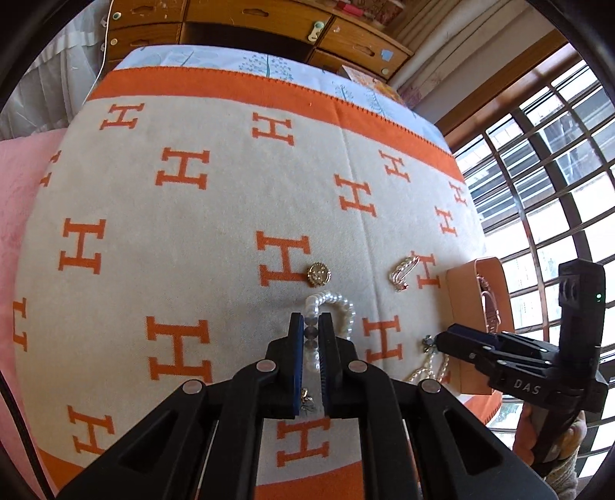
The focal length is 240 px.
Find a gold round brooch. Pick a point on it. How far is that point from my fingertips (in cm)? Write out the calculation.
Where the fingertips would meet: pixel (305, 322), depth ≈ 13.1 cm
Gold round brooch: pixel (318, 274), depth ≈ 19.2 cm
Ahead = object depth - fingertip depth = 19.2 - 13.1 = 6.1 cm
Right of the fingertips ≈ 1.1 cm
Down from the fingertips ≈ -2.4 cm
Total distance = √(ahead² + right² + down²) = √(6.1² + 1.1² + (-2.4)²) = 6.6 cm
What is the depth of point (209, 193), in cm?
17.8
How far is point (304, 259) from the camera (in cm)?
19.5
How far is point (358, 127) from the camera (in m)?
0.289
